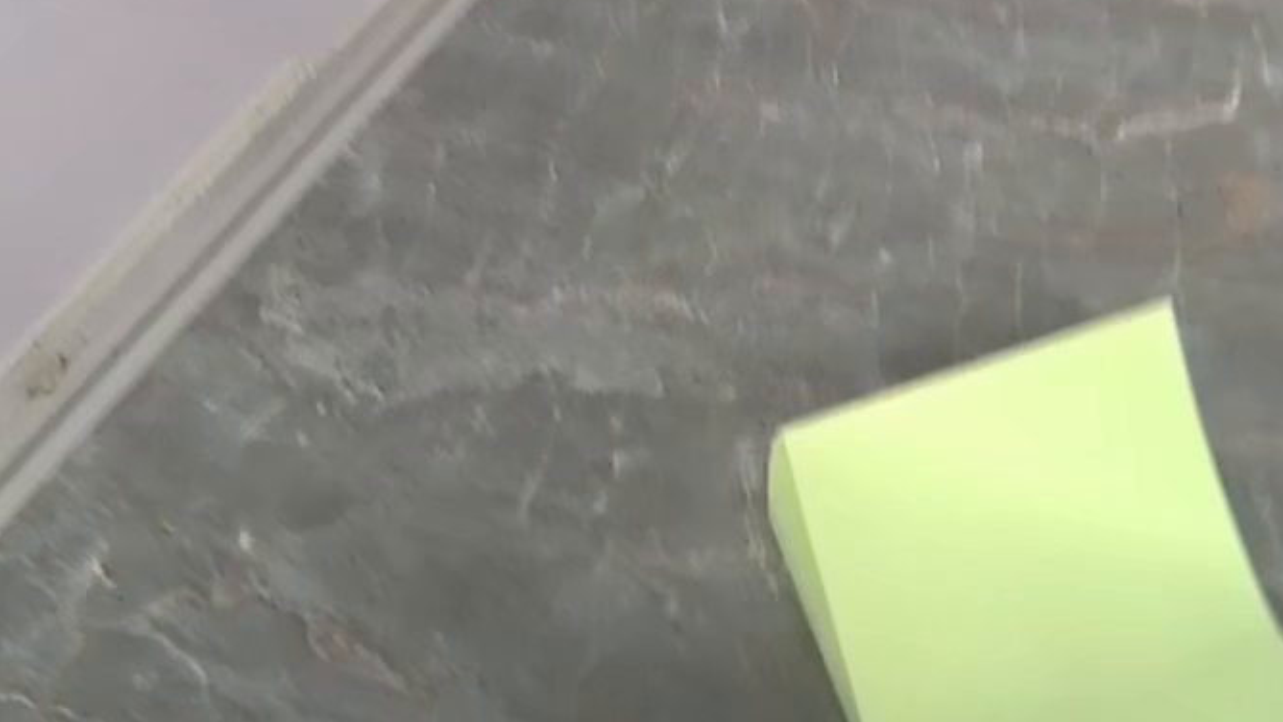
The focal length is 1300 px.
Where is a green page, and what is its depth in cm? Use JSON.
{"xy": [1070, 678], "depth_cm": 22.2}
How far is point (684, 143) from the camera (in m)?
0.34
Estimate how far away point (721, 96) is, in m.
0.35
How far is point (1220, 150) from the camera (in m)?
0.33
